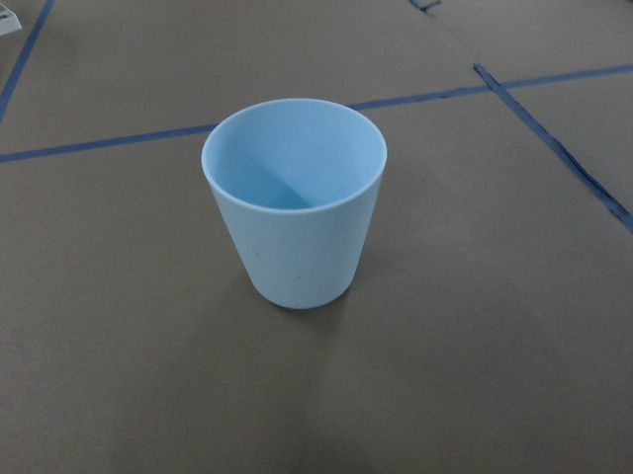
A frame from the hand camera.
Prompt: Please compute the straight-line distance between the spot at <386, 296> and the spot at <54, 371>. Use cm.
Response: Somewhere around 16.9 centimetres.

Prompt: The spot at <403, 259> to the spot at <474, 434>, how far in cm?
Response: roughly 9.9 centimetres

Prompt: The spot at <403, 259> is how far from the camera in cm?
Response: Approximately 26.3 centimetres.

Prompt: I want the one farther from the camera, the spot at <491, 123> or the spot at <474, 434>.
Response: The spot at <491, 123> is farther.

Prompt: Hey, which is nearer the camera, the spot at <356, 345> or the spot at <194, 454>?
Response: It looks like the spot at <194, 454> is nearer.

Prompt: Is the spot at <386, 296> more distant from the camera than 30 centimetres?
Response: no

